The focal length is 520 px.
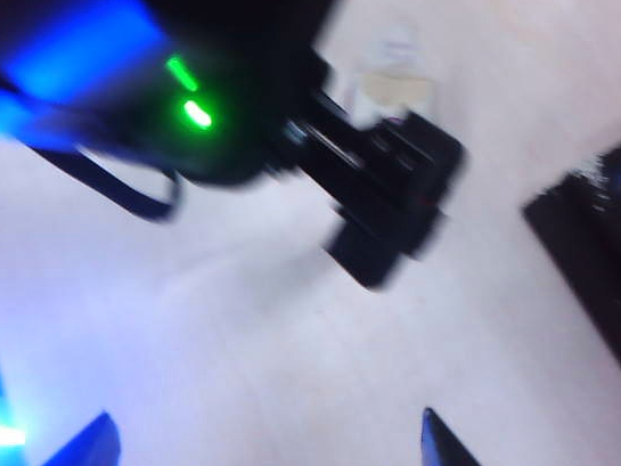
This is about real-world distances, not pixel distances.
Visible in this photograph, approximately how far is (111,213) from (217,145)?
0.197 meters

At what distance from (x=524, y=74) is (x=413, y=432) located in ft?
0.820

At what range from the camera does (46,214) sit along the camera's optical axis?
0.333 metres

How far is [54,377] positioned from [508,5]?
1.286ft

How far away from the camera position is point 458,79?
35.9 cm

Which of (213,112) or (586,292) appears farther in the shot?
(586,292)

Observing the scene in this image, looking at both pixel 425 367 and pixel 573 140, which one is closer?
pixel 425 367

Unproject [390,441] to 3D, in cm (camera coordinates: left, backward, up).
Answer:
(-4.4, -28.5, -11.3)

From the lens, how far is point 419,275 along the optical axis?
0.314m

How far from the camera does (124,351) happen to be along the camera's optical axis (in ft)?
0.997

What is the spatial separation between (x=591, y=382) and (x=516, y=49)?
0.747ft

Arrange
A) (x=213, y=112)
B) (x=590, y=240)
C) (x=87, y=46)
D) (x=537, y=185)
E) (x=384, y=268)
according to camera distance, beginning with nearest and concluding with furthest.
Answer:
(x=87, y=46)
(x=213, y=112)
(x=384, y=268)
(x=590, y=240)
(x=537, y=185)

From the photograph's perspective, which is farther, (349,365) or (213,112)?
(349,365)

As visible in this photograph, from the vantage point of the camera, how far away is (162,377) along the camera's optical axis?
299 mm

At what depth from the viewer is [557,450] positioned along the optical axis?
281mm

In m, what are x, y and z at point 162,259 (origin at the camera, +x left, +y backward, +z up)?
(0.091, -0.322, -0.016)

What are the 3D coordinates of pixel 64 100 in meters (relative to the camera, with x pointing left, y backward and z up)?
(0.048, -0.103, 0.026)

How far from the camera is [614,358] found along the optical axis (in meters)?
0.295

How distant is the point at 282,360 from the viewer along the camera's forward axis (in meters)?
0.300

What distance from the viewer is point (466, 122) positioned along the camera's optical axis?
13.68 inches

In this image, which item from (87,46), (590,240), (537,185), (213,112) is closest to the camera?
(87,46)

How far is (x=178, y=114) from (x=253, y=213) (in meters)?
0.182

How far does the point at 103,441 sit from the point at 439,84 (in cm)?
32.6
